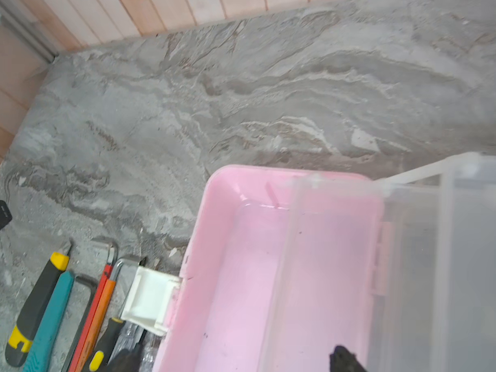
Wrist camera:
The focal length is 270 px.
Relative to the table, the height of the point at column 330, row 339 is 8 centimetres.
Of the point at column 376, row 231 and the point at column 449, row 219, the point at column 376, row 231 is lower.
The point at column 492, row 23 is 0 centimetres above the table.
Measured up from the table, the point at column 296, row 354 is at 8 centimetres.
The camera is 29 centimetres above the table.
